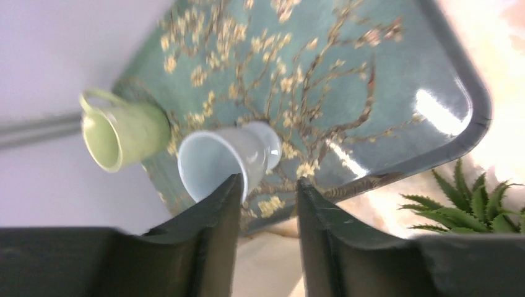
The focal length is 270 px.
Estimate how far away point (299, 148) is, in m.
0.316
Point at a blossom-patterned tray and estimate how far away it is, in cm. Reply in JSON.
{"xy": [348, 70], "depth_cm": 26.6}
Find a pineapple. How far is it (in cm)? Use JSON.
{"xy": [478, 216], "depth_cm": 20.1}
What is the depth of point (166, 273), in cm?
5.0
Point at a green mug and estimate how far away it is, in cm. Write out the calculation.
Pixel: (126, 134)
Edge pixels: (84, 137), (158, 107)
Apparent span = √((158 - 84)² + (137 - 107)²) = 80 px
True span ≈ 11.1 cm
Distance = focal length · true span / apparent span = 270 · 11.1 / 80 = 37.5 cm
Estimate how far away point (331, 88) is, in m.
0.279
